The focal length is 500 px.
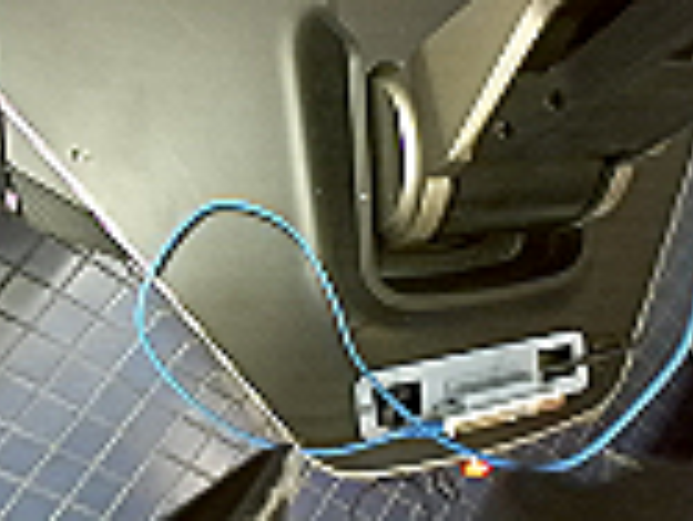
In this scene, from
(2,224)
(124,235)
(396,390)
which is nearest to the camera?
(124,235)

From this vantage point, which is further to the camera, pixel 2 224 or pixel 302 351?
pixel 2 224

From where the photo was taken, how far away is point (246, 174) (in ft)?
1.161

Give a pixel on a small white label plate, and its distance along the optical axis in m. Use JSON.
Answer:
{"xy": [468, 390], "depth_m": 0.411}

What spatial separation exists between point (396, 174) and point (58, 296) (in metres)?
0.482

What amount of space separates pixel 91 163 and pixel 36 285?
13.89 inches

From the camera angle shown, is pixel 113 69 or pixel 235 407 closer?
pixel 113 69

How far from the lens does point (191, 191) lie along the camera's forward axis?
34.1 centimetres

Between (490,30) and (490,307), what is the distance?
0.230 meters

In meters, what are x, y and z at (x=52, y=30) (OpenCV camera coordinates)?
(-0.184, -0.144, 0.318)

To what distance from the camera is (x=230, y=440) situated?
692 millimetres

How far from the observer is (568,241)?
0.437 metres

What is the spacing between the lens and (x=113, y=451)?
638 millimetres

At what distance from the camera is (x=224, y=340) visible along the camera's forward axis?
34.4cm

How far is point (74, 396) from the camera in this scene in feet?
2.023

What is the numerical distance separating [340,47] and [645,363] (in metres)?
0.965

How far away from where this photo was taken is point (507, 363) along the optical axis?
0.424 m

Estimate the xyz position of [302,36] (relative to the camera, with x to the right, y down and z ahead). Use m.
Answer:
(-0.032, -0.161, 0.363)
